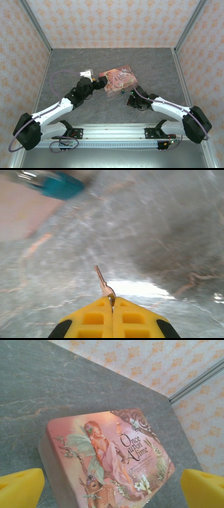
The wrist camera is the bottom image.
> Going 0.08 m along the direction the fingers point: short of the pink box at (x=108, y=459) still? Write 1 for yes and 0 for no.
1
